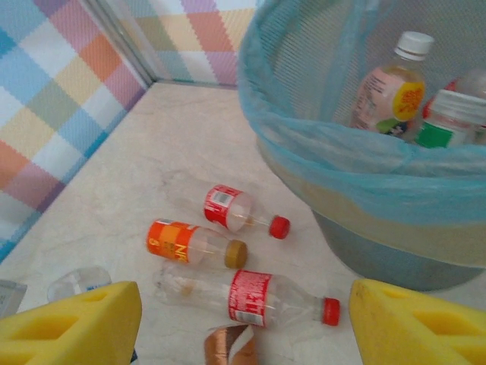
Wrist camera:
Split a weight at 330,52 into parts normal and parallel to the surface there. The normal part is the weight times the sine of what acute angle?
10°
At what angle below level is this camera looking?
50°
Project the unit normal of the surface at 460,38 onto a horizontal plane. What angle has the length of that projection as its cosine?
10°
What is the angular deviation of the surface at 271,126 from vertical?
25°
